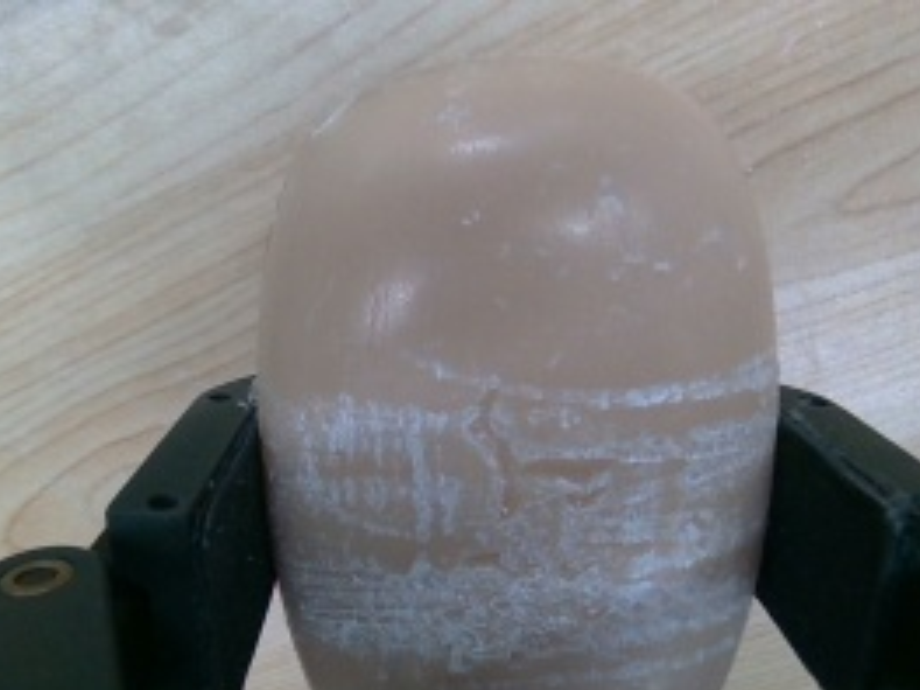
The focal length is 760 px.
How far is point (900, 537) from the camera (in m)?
0.066
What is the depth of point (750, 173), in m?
0.119
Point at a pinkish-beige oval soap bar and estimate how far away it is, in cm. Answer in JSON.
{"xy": [515, 387], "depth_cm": 6.5}
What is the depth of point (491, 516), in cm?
6.9
